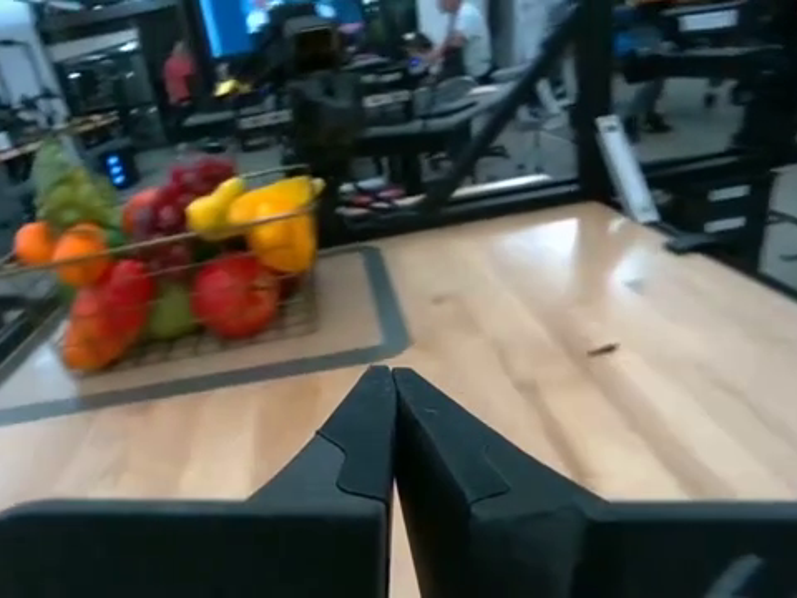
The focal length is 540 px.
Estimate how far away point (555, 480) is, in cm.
6.3
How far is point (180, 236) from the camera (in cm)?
43.5
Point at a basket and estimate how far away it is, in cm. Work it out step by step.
Location: (193, 298)
Edge pixels: (61, 328), (315, 258)
Apparent size = √((315 - 61)² + (328 - 258)²) = 263 px
True size ≈ 23.9 cm
Depth = focal length × true size / apparent size = 540 × 23.9 / 263 = 49.1 cm
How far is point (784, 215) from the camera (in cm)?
252.9
